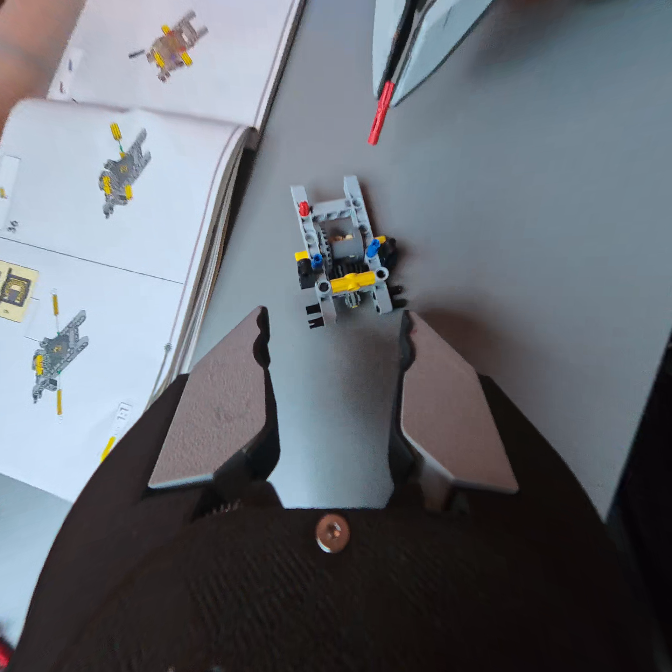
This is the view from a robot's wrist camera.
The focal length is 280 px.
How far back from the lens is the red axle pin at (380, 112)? 13.1 cm
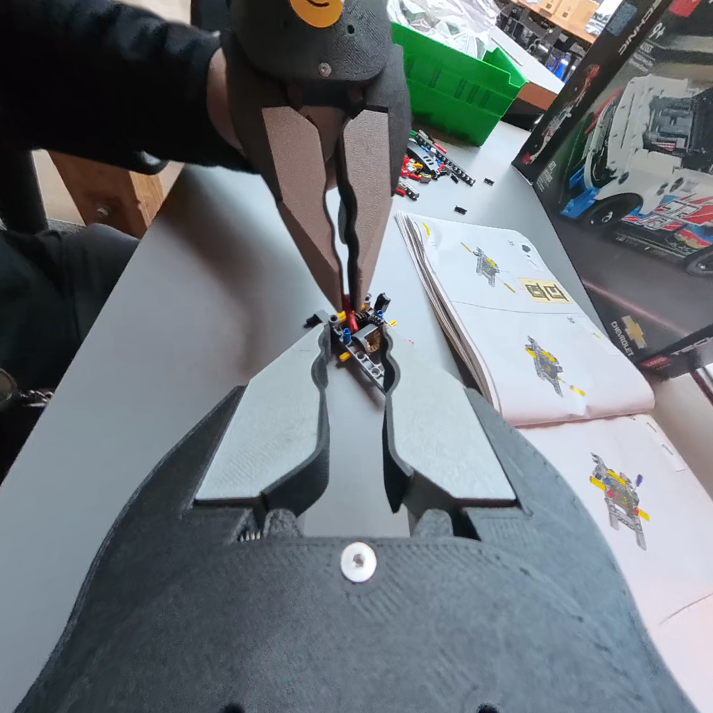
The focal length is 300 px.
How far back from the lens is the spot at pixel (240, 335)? 20.9 cm
